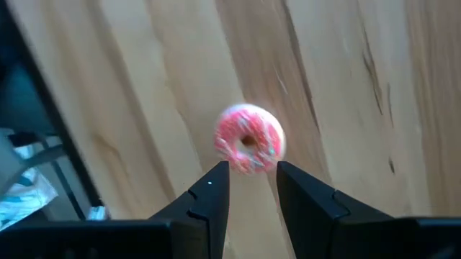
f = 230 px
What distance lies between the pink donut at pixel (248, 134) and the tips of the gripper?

Distance from the claw tips to the pink donut at pixel (248, 134) is estimated at 49 mm.

